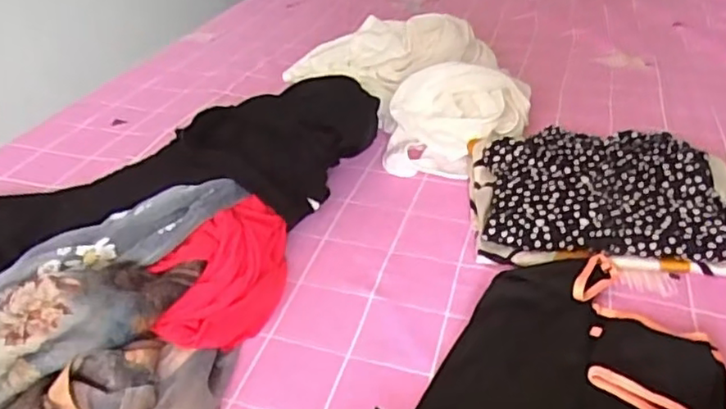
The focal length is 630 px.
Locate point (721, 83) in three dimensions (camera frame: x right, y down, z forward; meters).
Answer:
(0.621, -0.210, 1.041)

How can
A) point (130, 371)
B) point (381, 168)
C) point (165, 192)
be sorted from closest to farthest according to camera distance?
point (130, 371) → point (165, 192) → point (381, 168)

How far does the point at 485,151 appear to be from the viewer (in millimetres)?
812

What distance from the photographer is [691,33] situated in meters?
1.28

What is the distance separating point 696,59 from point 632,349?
0.83m

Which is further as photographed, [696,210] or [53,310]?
[696,210]

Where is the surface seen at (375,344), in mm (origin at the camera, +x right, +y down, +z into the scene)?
(13, 129, 598)

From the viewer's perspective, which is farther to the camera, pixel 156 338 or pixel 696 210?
pixel 696 210

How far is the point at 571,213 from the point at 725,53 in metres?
0.75

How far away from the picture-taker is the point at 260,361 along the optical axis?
594 millimetres

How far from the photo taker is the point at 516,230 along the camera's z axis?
67.9 cm

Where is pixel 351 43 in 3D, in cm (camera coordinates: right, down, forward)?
(-1.8, -27.5, 107.0)

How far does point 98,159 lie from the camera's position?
93.7 centimetres

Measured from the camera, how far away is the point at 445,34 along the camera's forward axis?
100.6 centimetres

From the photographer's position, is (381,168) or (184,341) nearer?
(184,341)

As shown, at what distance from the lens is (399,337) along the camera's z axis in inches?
23.91

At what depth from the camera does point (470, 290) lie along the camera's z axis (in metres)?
0.65

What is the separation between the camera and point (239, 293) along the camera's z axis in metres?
0.62

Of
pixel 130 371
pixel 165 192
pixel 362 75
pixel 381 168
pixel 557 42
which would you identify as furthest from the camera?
pixel 557 42

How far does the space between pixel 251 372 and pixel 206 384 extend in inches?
1.90

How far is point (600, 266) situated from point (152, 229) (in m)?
0.45

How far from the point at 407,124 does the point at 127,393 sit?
507 millimetres

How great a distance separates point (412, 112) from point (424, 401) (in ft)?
1.53
